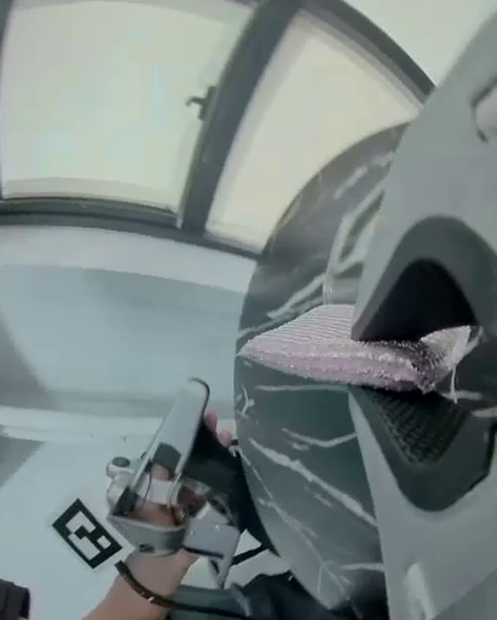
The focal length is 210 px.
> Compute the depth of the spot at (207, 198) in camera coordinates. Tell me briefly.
737mm from the camera.
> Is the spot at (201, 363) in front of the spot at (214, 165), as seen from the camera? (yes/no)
No.
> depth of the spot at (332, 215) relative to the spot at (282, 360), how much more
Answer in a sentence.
The spot at (332, 215) is farther by 239mm.
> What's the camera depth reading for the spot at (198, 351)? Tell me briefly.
Depth: 817mm.
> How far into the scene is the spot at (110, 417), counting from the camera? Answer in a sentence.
It's 726mm away.
